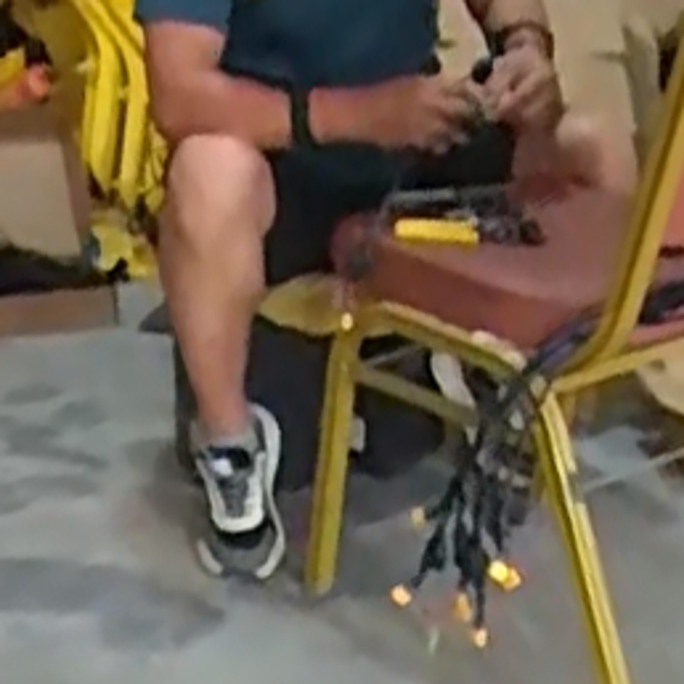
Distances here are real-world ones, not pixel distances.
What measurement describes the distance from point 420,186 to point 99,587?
63.5cm

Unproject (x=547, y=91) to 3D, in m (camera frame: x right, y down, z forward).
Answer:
(0.242, -0.295, 1.853)

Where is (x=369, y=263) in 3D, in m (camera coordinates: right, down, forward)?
(0.030, -0.084, 1.682)

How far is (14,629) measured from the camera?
71.43 inches

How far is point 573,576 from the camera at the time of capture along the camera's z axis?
5.155ft

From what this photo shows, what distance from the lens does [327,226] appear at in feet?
6.23

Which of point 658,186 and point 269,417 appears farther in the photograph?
point 269,417

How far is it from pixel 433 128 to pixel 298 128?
0.519 feet

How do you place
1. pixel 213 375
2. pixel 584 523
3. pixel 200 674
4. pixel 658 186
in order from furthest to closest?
pixel 213 375, pixel 200 674, pixel 584 523, pixel 658 186

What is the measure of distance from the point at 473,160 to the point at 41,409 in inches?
36.29

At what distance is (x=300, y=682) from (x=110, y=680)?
22.1 centimetres

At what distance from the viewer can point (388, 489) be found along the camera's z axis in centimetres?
225.4

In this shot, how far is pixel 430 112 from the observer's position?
1820 mm

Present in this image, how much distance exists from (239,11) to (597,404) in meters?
0.93

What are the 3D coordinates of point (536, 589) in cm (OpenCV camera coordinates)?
(19.9, 25.4, 158.3)

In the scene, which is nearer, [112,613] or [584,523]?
[584,523]

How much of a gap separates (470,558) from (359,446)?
0.56 meters

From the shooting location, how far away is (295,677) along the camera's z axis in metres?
1.74

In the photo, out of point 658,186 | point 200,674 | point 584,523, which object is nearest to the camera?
point 658,186

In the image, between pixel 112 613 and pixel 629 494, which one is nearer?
pixel 112 613

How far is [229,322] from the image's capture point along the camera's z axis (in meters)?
1.97

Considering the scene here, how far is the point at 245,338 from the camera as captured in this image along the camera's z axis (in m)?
2.00

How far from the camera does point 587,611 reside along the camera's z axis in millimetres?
1574
